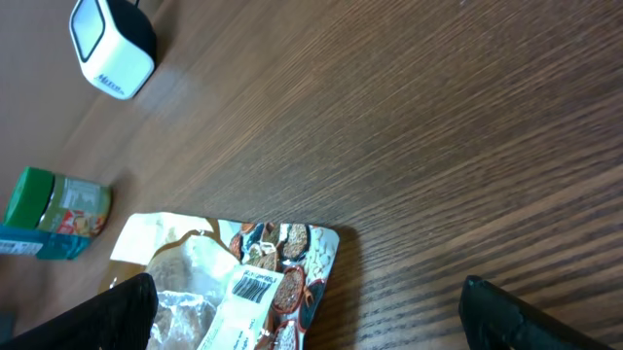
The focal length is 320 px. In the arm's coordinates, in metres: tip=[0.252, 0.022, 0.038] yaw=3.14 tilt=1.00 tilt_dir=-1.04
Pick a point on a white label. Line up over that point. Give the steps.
White label: pixel (237, 326)
Where the gripper would land: (385, 293)
Offset right in the picture ~ -0.066 m
Offset up in the picture ~ -0.014 m
Picture right, in the arm's axes = (cos(yaw), sin(yaw)) = (cos(3.14), sin(3.14)) = (-1.000, 0.002)
Picture up, in the arm's axes = (-sin(yaw), cos(yaw)) = (-0.002, -1.000)
Move = offset right * picture right + offset up * picture up = -0.066 * (-1.000, 0.002) + (-0.014) * (-0.002, -1.000) = (0.066, 0.014) m
Goal = tip + move = (0.252, 0.022) + (0.066, 0.014) = (0.318, 0.036) m
Distance to move = sqrt(0.066**2 + 0.014**2) = 0.067 m
Lined up before the move (within 0.02 m)? 0.067 >= 0.02, so no
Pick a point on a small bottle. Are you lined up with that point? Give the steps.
Small bottle: pixel (59, 204)
Where the gripper would land: (385, 293)
Offset right in the picture ~ -0.343 m
Offset up in the picture ~ 0.089 m
Picture right, in the arm's axes = (cos(yaw), sin(yaw)) = (cos(3.14), sin(3.14)) = (-1.000, 0.002)
Picture up, in the arm's axes = (-sin(yaw), cos(yaw)) = (-0.002, -1.000)
Move = offset right * picture right + offset up * picture up = -0.343 * (-1.000, 0.002) + 0.089 * (-0.002, -1.000) = (0.343, -0.090) m
Goal = tip + move = (0.252, 0.022) + (0.343, -0.090) = (0.595, -0.068) m
Distance to move = sqrt(0.343**2 + (-0.090)**2) = 0.355 m
Lined up (within 0.02 m)? 0.355 >= 0.02, so no
